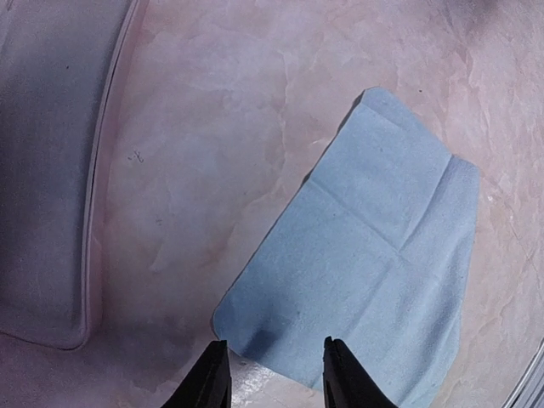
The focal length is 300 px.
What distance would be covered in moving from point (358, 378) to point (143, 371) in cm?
8.9

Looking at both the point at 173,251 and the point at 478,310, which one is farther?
the point at 478,310

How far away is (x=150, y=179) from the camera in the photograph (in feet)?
0.355

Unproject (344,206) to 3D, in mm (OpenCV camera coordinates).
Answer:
(30, 1, 124)

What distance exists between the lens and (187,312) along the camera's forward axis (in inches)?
4.32

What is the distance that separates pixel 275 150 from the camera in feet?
0.389

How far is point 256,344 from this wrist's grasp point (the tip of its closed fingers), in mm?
23

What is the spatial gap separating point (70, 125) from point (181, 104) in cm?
4.8

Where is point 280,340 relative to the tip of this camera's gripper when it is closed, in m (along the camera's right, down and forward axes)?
(0.002, 0.006, 0.023)

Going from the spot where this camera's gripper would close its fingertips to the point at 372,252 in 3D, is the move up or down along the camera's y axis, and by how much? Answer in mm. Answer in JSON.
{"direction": "up", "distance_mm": 30}

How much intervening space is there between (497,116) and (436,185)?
7.9 cm

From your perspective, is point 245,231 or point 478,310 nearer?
point 245,231

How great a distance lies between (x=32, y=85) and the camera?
0.096 metres

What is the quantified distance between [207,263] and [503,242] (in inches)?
6.73

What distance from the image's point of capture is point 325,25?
12.5cm

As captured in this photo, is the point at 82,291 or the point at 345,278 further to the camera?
the point at 345,278

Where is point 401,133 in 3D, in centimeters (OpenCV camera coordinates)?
(6.1, -3.4, 13.1)

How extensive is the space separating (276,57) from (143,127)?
6.3cm

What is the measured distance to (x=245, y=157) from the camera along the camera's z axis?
11.6 cm

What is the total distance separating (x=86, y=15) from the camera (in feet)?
0.332

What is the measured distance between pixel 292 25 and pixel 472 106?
0.372 feet

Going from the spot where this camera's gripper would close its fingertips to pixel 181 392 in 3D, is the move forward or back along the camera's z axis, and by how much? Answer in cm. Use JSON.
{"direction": "back", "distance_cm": 3.1}

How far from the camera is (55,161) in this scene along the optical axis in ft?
0.321

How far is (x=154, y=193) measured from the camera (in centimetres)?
10.8

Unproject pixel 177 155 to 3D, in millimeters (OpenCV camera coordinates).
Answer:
(-37, -19, 111)
